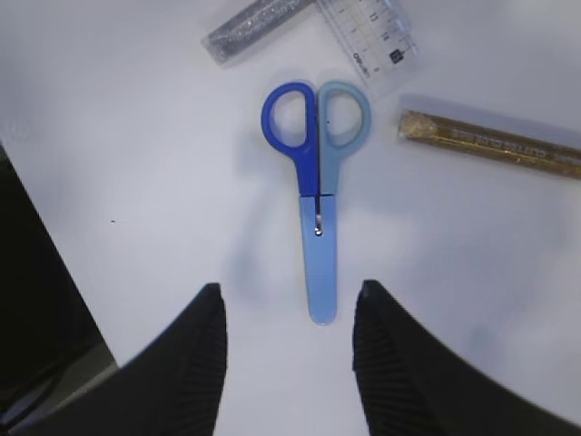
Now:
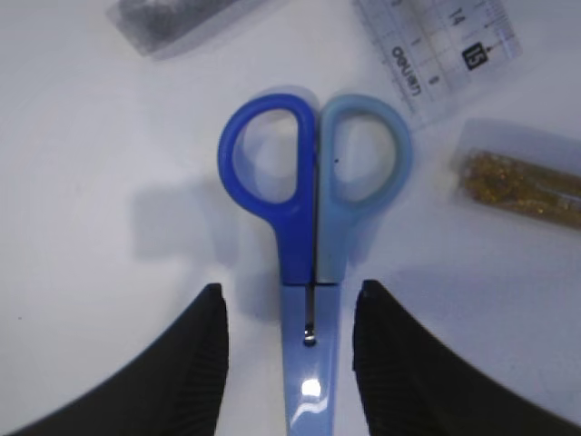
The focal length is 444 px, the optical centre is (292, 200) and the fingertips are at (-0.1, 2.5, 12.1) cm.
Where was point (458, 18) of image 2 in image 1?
[386, 37]
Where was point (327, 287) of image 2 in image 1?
[327, 196]
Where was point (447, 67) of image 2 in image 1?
[382, 62]
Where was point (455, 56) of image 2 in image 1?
[386, 57]
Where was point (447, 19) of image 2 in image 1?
[380, 38]
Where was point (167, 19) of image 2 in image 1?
[234, 43]
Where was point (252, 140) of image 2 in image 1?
[279, 111]
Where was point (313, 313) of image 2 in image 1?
[320, 214]
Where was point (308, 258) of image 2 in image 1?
[315, 180]
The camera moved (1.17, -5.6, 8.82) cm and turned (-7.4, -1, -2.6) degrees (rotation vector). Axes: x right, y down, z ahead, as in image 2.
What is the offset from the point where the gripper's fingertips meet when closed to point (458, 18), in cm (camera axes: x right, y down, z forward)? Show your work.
Same point in image 1: (386, 37)
Lens distortion: small
Without the rotation = (386, 37) rotated by (7.4, 1, 2.6) degrees = (409, -28)
Parallax in x = 409 - 458 = -49 px
Pixels from centre = 409 - 292 = 117 px
Depth = (focal length * move right - pixels from centre * move ahead) / parallax = (444 * 1.17 - 117 * 8.82) / (-49) = (519.48 - 1031.94) / (-49) = -512.46 / (-49) = 10.5 cm
Right of the camera = (x - centre x) * depth / focal length = (458 - 292) * 10.5 / 444 = 3.9 cm
Down from the camera = (y - centre y) * depth / focal length = (18 - 200) * 10.5 / 444 = -4.3 cm
Offset = (right, down, depth) - fingertips = (3.9, -4.3, 10.5) - (-0.1, 2.5, 12.1) = (4.0, -6.8, -1.6) cm
Is that point where the fingertips would close? no
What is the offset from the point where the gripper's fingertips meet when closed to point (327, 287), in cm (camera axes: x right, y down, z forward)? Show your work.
Same point in image 1: (327, 196)
Lens distortion: small
Without the rotation = (327, 196) rotated by (7.4, 1, 2.6) degrees = (337, 140)
Parallax in y = 140 - 287 = -147 px
Pixels from centre = 140 - 200 = -60 px
Depth = (focal length * move down - pixels from centre * move ahead) / parallax = (444 * (-5.6) - (-60) * 8.82) / (-147) = (-2486.4 - (-529.2)) / (-147) = -1957.2 / (-147) = 13.3 cm
Right of the camera = (x - centre x) * depth / focal length = (327 - 292) * 13.3 / 444 = 1.0 cm
Down from the camera = (y - centre y) * depth / focal length = (287 - 200) * 13.3 / 444 = 2.6 cm
Offset = (right, down, depth) - fingertips = (1.0, 2.6, 13.3) - (-0.1, 2.5, 12.1) = (1.1, 0.1, 1.2) cm
Is that point where the fingertips would close? maybe
